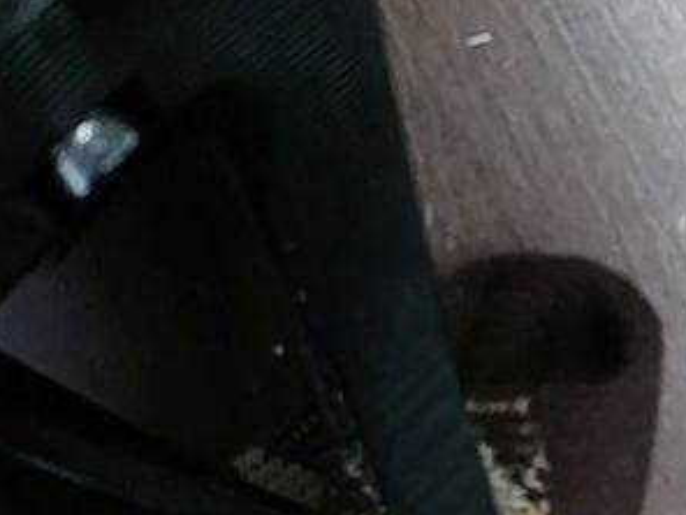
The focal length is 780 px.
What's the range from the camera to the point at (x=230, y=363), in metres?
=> 0.109 metres.
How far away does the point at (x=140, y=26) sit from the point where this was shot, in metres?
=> Around 0.042 metres.
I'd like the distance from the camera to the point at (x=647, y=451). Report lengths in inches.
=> The point at (x=647, y=451) sits about 3.4 inches away.
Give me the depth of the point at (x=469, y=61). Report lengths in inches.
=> I'd say 4.0 inches.
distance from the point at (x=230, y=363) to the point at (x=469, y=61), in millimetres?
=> Straight line: 53 millimetres.
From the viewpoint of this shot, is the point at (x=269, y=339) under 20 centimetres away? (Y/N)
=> Y
